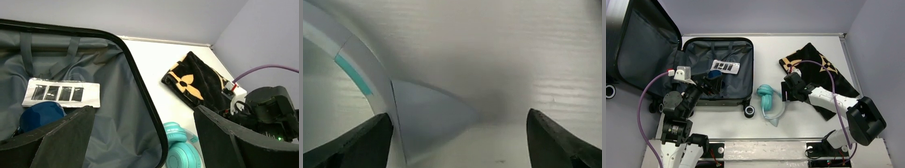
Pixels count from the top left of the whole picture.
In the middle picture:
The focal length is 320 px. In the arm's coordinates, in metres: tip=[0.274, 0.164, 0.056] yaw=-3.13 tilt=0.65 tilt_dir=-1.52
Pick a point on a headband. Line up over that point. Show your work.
Headband: pixel (306, 35)
Spot straight below the gripper: (461, 101)
Error right in the image ≈ -0.062 m
Error up in the image ≈ 0.041 m
Image right, in the arm's axes = (cos(yaw), sin(yaw)) = (cos(-3.13), sin(-3.13)) = (-1.000, -0.012)
Image up, in the arm's axes = (-sin(yaw), cos(yaw)) = (0.012, -1.000)
Move = error right × image right + error up × image up = -0.062 × (-1.000, -0.012) + 0.041 × (0.012, -1.000) = (0.062, -0.040) m
Target = tip + move = (0.274, 0.164) + (0.062, -0.040) = (0.336, 0.124) m
Length of the move = √(0.062² + (-0.040)²) = 0.074 m
Lined up before the move (within 0.02 m)? 0.074 ≥ 0.02, so no
